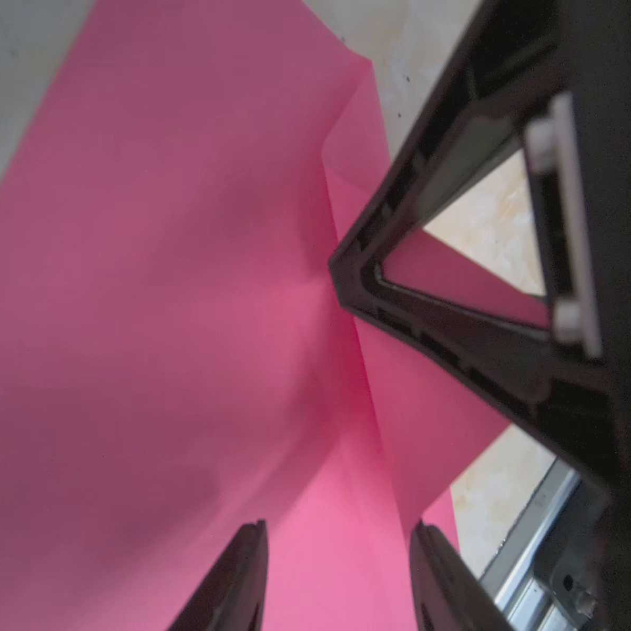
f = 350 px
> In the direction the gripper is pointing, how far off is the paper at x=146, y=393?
0.018 meters
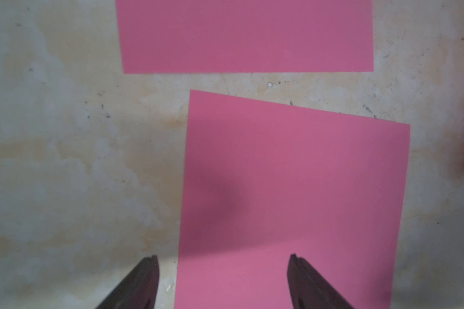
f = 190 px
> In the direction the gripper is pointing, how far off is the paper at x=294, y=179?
0.055 meters
